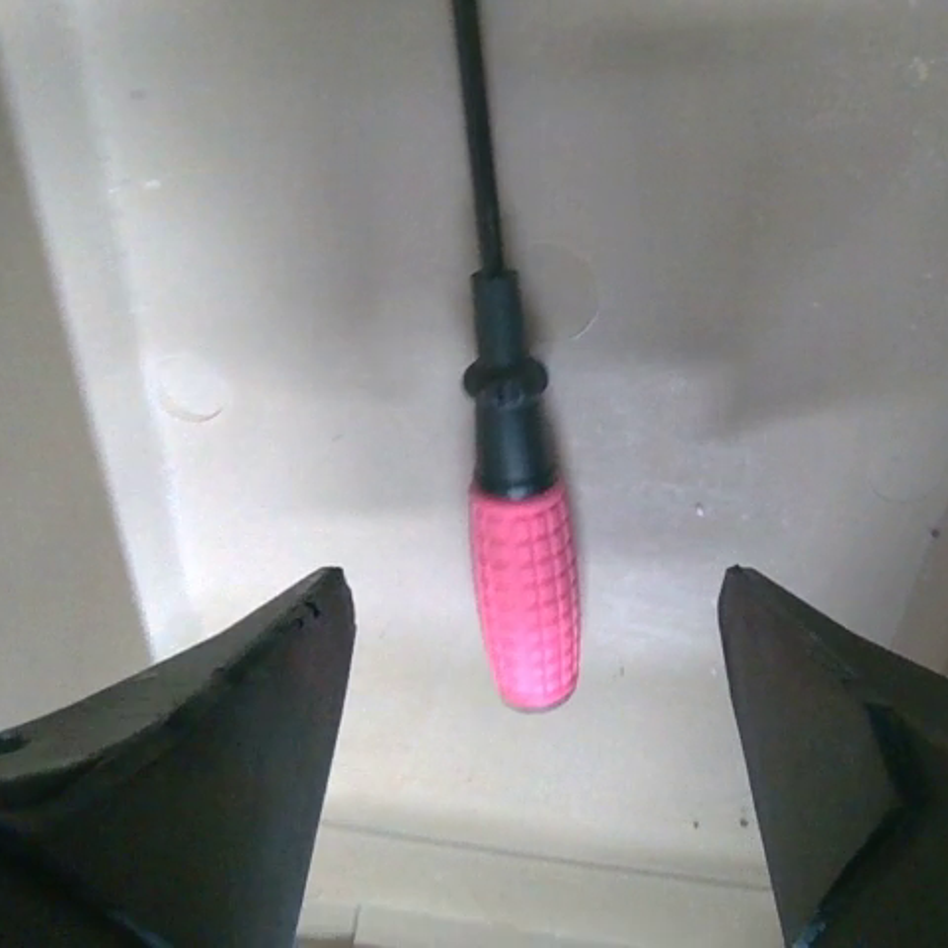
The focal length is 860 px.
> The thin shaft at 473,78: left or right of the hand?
Left
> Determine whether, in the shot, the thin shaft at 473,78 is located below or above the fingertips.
Above
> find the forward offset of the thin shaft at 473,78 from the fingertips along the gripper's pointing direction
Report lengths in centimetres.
Roughly 6 centimetres
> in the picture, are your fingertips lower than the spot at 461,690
No
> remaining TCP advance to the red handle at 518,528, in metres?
Roughly 0.02 metres
